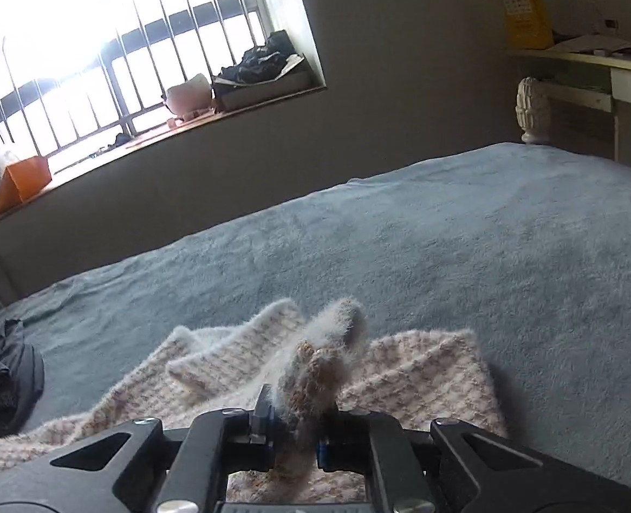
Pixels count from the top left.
the depth at the spot at (418, 100)? Roughly is fine. approx. 1316 millimetres
Depth to the spot at (190, 260), please. Roughly is fine. approx. 619 millimetres
What is the distance between the camera and the spot at (331, 15)? Roughly is fine. approx. 1175 millimetres
